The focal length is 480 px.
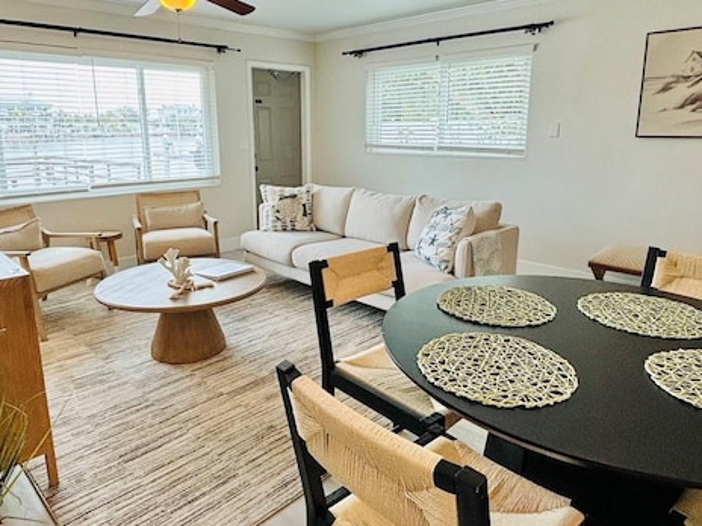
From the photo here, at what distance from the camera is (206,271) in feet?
10.4

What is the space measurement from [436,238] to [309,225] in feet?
4.83

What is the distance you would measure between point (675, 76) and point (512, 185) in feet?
4.87

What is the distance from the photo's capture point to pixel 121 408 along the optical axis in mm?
2421

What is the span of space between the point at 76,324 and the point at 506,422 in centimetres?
333

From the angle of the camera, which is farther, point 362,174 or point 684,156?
point 362,174

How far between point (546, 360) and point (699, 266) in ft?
3.28

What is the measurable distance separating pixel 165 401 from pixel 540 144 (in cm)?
372

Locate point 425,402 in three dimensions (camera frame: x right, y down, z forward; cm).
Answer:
(23, 44, 159)

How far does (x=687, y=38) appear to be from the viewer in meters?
3.51

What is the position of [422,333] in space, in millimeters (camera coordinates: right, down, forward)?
(210, 205, 1473)

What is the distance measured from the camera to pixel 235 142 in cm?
537

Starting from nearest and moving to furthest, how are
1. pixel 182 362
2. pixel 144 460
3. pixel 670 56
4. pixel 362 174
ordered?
1. pixel 144 460
2. pixel 182 362
3. pixel 670 56
4. pixel 362 174

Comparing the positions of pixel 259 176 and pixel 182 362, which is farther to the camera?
pixel 259 176

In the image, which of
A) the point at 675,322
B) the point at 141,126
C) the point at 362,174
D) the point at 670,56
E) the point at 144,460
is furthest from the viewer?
the point at 362,174

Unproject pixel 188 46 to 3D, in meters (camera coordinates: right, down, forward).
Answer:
(-1.67, -2.23, 4.75)

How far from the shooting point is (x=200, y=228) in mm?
4540

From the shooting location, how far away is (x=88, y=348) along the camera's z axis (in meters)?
3.06

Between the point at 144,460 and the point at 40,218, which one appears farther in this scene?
the point at 40,218

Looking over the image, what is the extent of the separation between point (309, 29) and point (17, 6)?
2972 mm

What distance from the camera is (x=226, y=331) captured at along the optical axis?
3.33 metres

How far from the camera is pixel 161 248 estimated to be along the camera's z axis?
4024mm

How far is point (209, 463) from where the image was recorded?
2.06 meters
